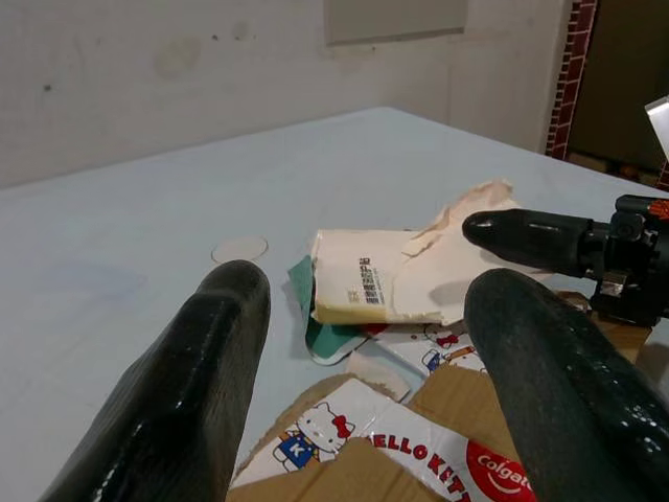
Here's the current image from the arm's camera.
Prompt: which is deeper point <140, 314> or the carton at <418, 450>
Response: Point <140, 314>

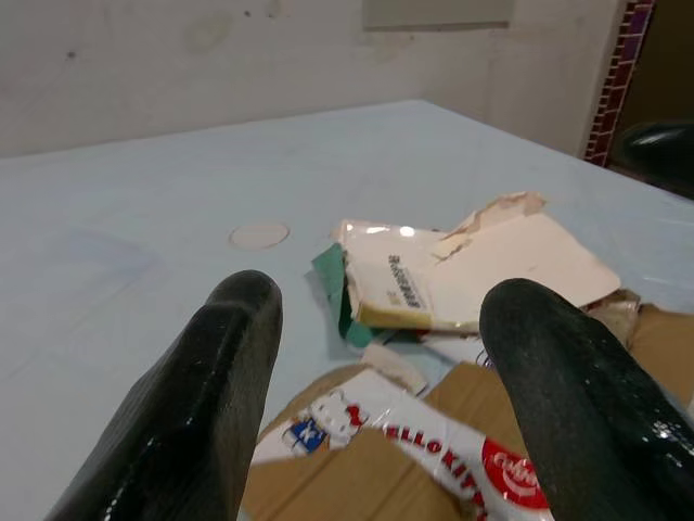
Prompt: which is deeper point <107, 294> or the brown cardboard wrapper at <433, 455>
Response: Point <107, 294>

